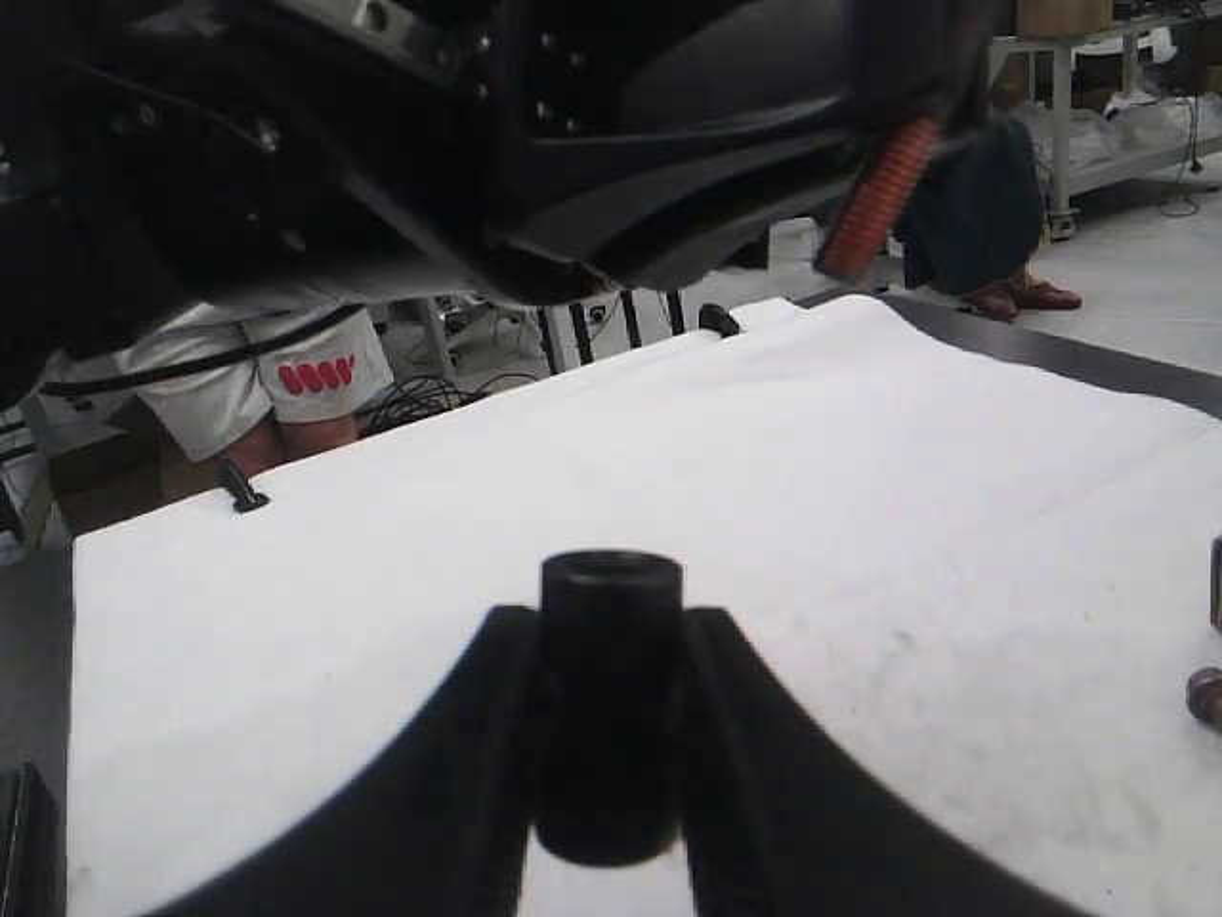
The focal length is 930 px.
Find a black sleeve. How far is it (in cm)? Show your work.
Pixel: (611, 719)
Opposite edges: (606, 868), (612, 551)
Size in the image = √((612 − 606)² + (868 − 551)²) = 317 px
Physical size ≈ 3.5 cm
Distance = focal length × physical size / size in the image = 930 × 3.5 / 317 = 10.3 cm
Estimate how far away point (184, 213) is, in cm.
20.5
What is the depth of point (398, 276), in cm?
20.4
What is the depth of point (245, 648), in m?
0.490
